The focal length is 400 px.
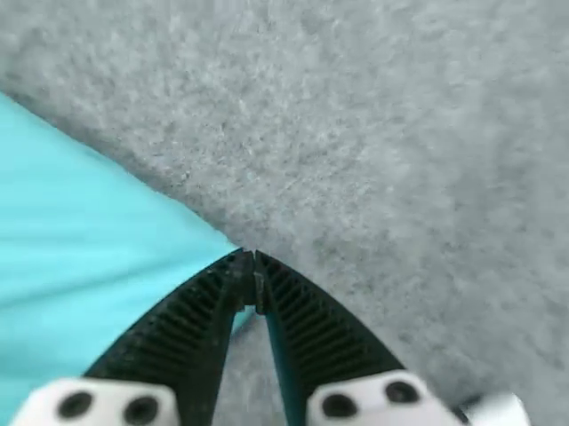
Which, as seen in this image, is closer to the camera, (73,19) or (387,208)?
(73,19)

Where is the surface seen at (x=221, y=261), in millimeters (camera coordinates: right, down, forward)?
(-18, 17, 126)

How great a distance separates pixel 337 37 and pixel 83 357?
0.162 m

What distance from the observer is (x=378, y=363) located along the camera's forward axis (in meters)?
0.086

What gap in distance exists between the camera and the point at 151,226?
15.3 cm

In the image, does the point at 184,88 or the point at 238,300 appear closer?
the point at 238,300

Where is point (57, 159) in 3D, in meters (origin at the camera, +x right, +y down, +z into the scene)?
(-0.083, -0.018, 0.151)

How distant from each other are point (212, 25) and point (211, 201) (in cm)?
6.8

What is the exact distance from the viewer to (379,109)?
170 millimetres

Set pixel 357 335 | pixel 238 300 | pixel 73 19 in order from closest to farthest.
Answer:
pixel 357 335, pixel 238 300, pixel 73 19

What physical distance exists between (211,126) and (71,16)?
0.062 metres

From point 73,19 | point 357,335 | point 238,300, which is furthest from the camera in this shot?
point 73,19

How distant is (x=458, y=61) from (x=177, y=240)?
137 millimetres

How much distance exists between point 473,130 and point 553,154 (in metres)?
0.043

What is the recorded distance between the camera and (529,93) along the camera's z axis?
179 millimetres

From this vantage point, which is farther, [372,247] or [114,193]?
[372,247]

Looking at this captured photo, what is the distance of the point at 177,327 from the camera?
0.097m

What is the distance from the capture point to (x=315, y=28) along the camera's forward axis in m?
0.159

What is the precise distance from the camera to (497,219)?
0.621ft

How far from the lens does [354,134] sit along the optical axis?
6.70 inches

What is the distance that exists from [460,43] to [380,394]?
0.493 ft

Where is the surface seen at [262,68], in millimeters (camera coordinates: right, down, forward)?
(-7, -55, 159)

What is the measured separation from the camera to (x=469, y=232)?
188 mm
